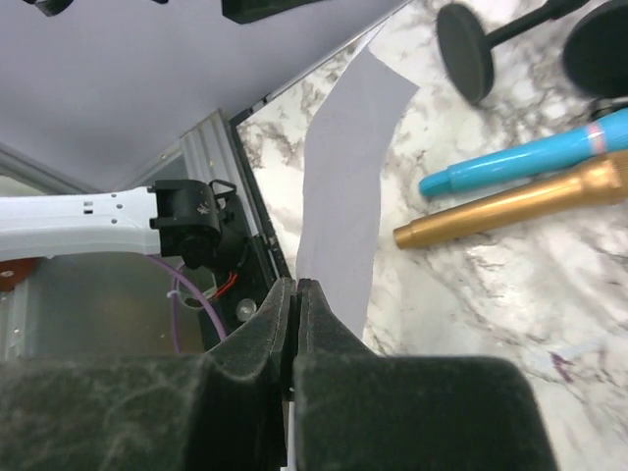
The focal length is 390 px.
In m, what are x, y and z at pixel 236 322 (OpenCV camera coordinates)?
(-0.103, 0.108, 0.496)

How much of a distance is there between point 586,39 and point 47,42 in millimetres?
639

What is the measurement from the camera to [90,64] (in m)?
0.552

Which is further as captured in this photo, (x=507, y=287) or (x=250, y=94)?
(x=250, y=94)

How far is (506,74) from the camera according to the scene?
1.516 feet

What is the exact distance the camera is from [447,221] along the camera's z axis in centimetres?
39.7

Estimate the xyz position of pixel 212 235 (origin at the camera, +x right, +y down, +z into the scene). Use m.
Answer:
(-0.120, -0.004, 0.441)

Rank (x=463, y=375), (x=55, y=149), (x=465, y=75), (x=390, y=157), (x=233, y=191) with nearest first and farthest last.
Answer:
(x=463, y=375), (x=465, y=75), (x=390, y=157), (x=233, y=191), (x=55, y=149)

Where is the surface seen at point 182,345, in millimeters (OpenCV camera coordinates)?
(-185, 147, 525)

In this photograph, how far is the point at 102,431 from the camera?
1.18 inches

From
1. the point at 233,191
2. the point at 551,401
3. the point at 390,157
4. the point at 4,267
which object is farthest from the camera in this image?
the point at 4,267

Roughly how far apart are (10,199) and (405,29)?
0.541 m

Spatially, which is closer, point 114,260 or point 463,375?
point 463,375

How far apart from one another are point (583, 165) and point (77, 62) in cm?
64.6

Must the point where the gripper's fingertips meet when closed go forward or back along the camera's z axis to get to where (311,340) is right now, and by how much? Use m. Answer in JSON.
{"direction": "back", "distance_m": 0.063}

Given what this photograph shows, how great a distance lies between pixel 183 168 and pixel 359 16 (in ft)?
1.276

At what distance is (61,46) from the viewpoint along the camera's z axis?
20.50 inches

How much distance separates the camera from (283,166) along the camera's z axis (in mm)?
568

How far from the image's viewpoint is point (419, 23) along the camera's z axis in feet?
1.815

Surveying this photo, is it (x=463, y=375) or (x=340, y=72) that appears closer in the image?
(x=463, y=375)

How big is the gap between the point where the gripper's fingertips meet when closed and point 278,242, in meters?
0.376

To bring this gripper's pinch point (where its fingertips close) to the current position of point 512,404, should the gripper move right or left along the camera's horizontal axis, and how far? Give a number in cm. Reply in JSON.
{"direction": "right", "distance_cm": 2.2}

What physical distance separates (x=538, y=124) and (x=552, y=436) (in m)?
0.315

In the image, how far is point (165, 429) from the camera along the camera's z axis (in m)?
0.031

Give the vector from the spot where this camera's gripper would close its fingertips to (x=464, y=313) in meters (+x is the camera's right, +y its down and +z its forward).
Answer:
(0.154, 0.056, 0.237)

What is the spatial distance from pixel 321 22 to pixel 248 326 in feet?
2.081

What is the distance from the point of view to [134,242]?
0.407 m
